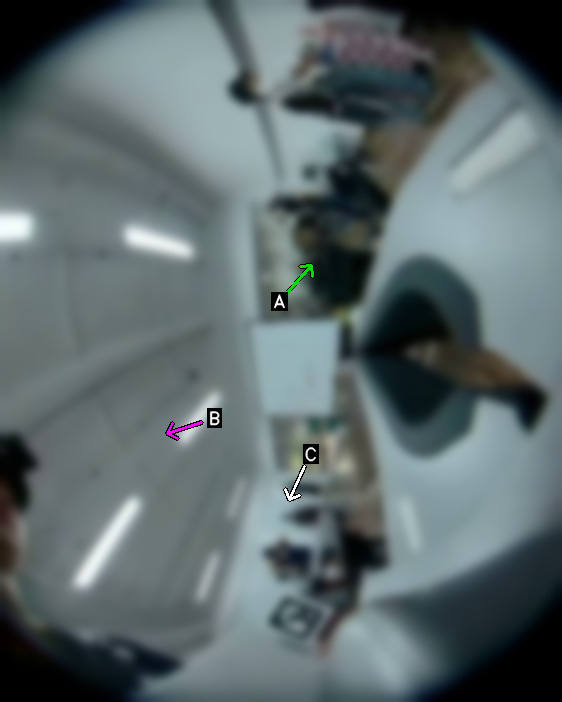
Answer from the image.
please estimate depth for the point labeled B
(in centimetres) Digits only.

260

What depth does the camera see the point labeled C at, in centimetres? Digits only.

429

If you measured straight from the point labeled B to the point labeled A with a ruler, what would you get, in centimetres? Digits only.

350

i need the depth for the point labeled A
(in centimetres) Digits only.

119

